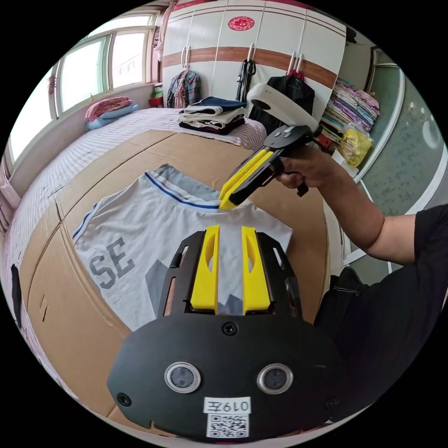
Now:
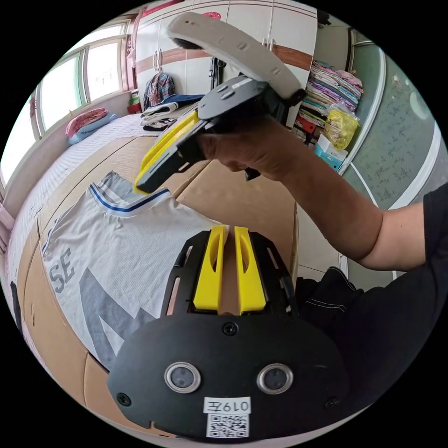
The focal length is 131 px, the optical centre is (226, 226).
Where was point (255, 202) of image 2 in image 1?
[302, 213]
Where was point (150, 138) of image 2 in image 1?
[194, 137]
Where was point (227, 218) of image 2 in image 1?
[287, 224]
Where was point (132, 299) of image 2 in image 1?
[223, 287]
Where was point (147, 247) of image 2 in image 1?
[233, 242]
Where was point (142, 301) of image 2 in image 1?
[233, 288]
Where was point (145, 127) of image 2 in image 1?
[181, 124]
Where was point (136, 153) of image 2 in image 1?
[184, 150]
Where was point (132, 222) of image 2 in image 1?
[214, 219]
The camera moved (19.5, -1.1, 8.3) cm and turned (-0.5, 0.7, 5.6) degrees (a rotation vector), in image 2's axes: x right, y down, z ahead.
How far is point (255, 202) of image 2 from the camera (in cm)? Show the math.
Same point in image 1: (302, 213)
Lens distortion: too large to triangulate
Estimated depth ≈ 38.0 cm
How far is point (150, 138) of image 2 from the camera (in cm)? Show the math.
Same point in image 1: (194, 137)
Lens distortion: too large to triangulate
Estimated depth ≈ 61.1 cm
